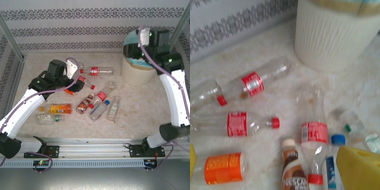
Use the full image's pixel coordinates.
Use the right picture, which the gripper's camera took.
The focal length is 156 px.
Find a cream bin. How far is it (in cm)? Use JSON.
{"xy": [335, 35], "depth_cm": 37.9}
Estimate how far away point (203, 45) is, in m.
0.54
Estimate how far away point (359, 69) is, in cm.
51.3
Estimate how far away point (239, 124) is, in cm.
36.7
